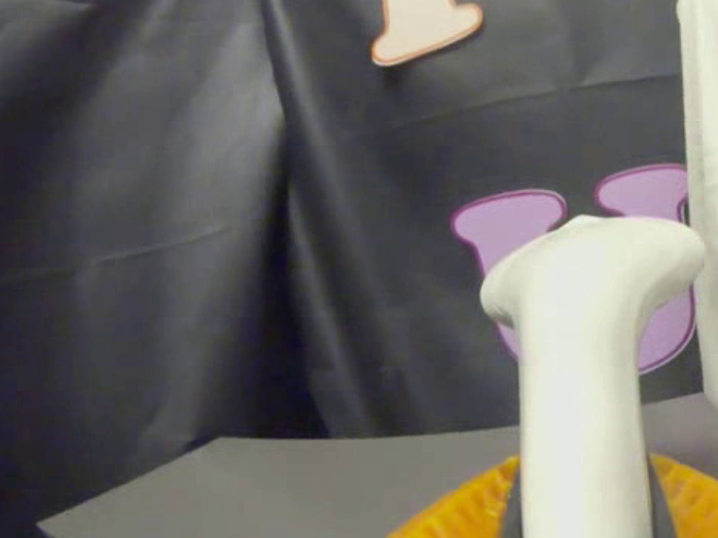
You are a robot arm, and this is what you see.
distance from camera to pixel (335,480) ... 36.6 cm
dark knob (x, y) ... not in view
